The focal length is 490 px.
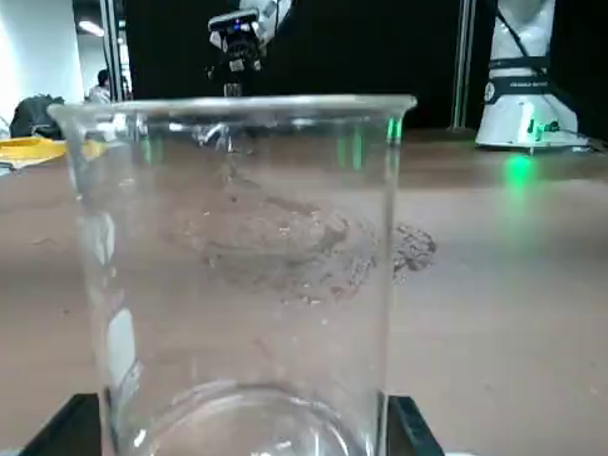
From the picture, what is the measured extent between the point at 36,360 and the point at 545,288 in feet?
0.976

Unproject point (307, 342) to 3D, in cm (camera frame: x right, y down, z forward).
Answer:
(0.1, 3.8, 16.2)

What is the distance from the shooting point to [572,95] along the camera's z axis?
111.7 centimetres

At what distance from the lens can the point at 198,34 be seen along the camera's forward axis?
1548mm

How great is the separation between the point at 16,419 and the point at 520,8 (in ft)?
3.543

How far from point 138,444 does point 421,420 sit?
0.088 m

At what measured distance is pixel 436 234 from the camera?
0.438 meters

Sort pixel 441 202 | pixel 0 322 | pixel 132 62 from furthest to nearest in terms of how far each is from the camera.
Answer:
pixel 132 62 → pixel 441 202 → pixel 0 322

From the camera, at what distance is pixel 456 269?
349 millimetres

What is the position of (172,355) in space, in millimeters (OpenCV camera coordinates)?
(-43, 41, 154)

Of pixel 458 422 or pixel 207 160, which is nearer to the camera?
pixel 207 160

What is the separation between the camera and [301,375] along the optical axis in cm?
15.9

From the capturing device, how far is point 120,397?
0.504ft

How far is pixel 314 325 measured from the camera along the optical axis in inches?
6.43

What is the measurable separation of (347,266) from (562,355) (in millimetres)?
133

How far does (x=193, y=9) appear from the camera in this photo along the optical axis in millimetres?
1525

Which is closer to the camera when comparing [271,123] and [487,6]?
[271,123]

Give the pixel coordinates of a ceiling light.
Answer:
[90,28]
